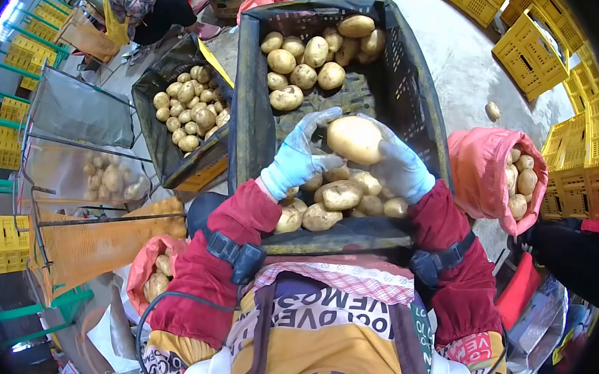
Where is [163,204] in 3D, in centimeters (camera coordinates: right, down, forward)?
(-58.3, 7.6, 80.4)

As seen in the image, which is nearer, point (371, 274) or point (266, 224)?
point (371, 274)

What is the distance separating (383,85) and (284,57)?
28.1 cm

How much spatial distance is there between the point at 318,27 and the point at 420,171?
0.485 m

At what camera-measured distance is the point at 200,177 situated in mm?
813

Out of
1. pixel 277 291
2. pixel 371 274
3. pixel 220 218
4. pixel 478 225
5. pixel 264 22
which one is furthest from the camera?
pixel 478 225

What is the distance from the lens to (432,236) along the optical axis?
0.295 metres

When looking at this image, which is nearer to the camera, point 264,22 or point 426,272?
point 426,272

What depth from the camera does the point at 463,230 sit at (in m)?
0.270

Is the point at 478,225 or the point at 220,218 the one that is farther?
the point at 478,225

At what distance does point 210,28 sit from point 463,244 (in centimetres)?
138.9

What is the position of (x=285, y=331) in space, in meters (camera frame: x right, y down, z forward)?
(-0.015, 0.167, 0.212)

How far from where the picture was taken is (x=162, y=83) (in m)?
0.837

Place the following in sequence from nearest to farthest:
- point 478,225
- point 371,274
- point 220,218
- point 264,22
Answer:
point 371,274
point 220,218
point 264,22
point 478,225

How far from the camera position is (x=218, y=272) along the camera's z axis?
301mm

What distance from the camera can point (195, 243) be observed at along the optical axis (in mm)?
313

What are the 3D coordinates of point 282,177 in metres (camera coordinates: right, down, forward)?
(-0.025, -0.015, 0.321)

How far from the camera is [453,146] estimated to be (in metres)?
0.572

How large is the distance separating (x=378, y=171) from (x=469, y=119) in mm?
796

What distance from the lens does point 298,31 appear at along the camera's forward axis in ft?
1.715

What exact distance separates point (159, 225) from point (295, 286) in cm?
80.6

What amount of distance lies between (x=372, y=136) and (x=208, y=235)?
0.287 meters

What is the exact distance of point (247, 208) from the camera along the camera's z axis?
315 mm
